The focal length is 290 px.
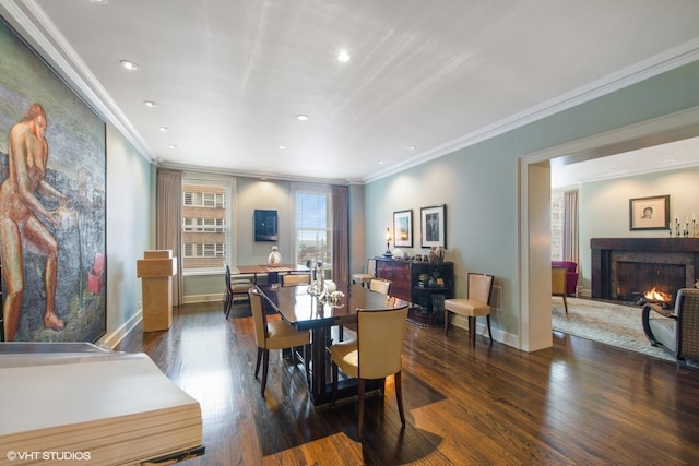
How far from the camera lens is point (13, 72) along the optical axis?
1898mm

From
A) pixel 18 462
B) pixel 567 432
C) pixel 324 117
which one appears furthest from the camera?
pixel 324 117

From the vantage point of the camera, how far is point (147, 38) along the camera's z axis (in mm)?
2146

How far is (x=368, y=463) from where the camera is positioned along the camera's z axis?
1.77m

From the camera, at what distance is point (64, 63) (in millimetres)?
2365

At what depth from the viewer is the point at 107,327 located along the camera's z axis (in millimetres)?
3420

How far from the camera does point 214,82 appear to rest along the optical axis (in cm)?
274

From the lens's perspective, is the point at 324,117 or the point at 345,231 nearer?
the point at 324,117

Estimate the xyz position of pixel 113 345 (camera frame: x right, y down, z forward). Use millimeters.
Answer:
(-2902, 1381, 3541)

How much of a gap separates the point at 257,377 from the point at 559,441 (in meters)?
2.50

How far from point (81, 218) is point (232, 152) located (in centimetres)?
262

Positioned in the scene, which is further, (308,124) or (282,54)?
(308,124)

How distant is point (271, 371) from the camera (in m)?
3.02

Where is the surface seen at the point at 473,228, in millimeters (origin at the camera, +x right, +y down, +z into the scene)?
(1816, -64, 4227)

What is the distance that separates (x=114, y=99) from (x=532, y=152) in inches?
187

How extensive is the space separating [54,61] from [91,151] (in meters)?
0.94

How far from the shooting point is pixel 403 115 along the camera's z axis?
3.49 metres

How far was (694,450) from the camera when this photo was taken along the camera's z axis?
73.4 inches

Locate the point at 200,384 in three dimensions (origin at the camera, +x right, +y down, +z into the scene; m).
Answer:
(-1.40, 1.42, 2.70)

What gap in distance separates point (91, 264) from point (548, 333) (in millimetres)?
5287

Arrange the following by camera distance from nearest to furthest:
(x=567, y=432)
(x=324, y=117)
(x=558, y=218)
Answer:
(x=567, y=432) → (x=324, y=117) → (x=558, y=218)

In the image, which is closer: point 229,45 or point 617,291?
point 229,45

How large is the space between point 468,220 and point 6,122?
15.4ft
